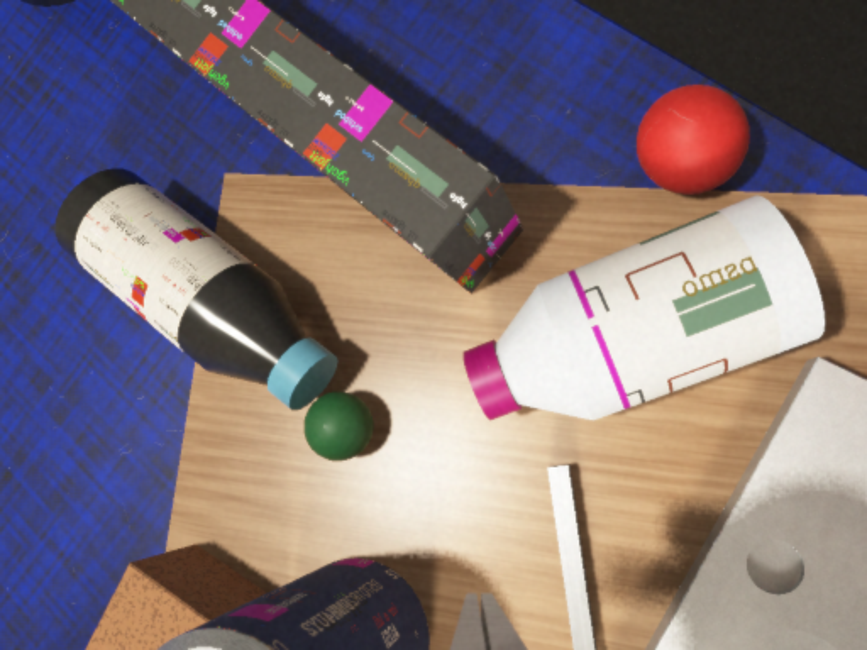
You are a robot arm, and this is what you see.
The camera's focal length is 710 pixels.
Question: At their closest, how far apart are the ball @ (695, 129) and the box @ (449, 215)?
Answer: 54 millimeters

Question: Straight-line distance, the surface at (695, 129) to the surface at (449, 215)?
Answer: 99 millimeters

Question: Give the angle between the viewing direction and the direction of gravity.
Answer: 17 deg

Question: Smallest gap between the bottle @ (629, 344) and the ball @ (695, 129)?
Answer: 12 millimeters

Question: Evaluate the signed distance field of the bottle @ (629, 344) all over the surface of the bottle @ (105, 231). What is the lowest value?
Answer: 59 millimeters

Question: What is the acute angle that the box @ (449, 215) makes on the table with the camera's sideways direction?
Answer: 41 deg

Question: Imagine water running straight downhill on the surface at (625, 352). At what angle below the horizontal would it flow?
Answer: 23 deg

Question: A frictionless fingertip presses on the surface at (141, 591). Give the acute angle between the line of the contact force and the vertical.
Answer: 0 deg

